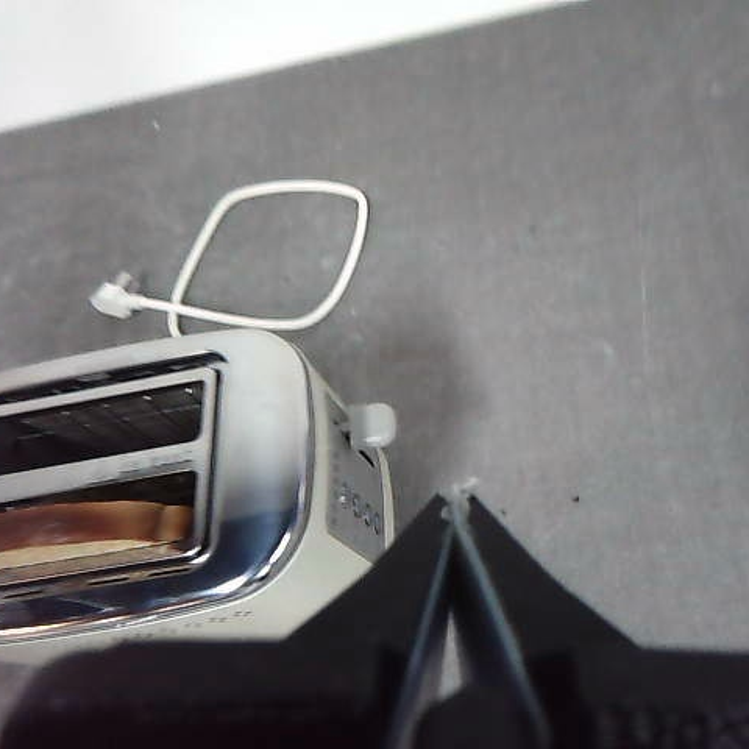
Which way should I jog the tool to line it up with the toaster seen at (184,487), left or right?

Left

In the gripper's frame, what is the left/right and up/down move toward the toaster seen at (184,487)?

Left: 14.6 centimeters, down: 11.6 centimeters

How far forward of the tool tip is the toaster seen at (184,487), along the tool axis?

About 20.6 centimeters

